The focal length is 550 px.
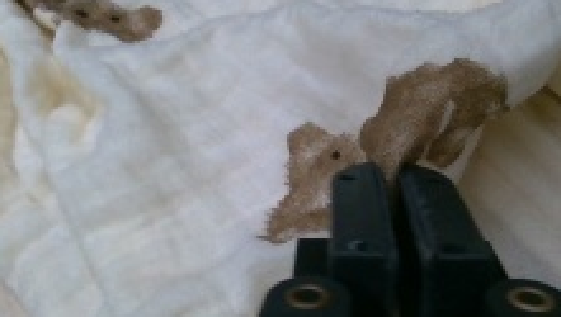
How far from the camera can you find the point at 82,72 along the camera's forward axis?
169 millimetres

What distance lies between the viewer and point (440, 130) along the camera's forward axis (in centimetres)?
10.9

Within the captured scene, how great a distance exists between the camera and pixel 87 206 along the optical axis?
0.462 feet

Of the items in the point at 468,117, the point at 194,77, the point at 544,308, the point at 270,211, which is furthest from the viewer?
the point at 194,77

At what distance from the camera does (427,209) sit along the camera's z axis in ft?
0.276

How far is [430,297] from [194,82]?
0.112 m

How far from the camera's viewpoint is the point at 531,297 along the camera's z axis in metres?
0.066

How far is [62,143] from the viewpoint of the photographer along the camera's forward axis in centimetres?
16.2

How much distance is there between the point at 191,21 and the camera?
18.3 centimetres

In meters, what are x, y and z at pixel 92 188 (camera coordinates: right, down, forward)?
(-0.047, 0.008, 0.144)

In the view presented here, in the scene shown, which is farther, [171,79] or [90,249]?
[171,79]

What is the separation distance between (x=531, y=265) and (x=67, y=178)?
0.118 metres

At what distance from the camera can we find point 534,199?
13.1 centimetres

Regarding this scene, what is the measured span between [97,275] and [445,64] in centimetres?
9.0

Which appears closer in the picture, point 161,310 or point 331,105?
point 161,310

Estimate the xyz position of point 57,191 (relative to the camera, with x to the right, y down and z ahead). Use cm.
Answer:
(-5.8, 0.9, 14.9)

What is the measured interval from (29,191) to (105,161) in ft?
0.106

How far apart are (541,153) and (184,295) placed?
0.309ft

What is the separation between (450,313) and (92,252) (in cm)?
9.1

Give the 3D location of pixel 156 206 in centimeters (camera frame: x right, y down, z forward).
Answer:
(-3.0, 1.2, 13.9)

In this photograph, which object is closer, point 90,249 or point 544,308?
point 544,308

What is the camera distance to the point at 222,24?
0.174m

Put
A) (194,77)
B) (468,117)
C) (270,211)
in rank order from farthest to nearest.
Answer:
1. (194,77)
2. (270,211)
3. (468,117)
